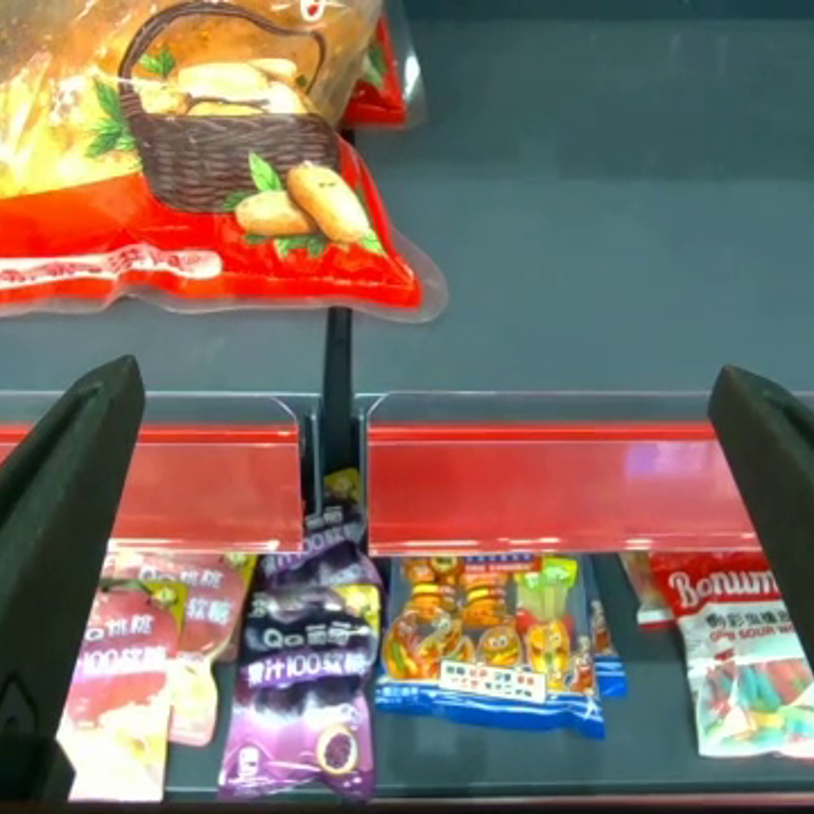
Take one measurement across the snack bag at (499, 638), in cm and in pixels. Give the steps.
Real span ≈ 15.8 cm
Edges: (387, 627), (594, 648)
Apparent span = √((594 − 387)² + (648 − 627)²) = 208 px
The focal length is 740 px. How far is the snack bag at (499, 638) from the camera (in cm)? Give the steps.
Depth = focal length × real span ÷ apparent span = 740 × 15.8 ÷ 208 = 56.2 cm
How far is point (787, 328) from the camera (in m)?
0.239
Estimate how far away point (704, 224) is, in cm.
27.9
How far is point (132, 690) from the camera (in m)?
0.541
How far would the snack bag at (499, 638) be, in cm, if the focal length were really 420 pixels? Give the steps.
Depth = focal length × real span ÷ apparent span = 420 × 15.8 ÷ 208 = 31.9 cm
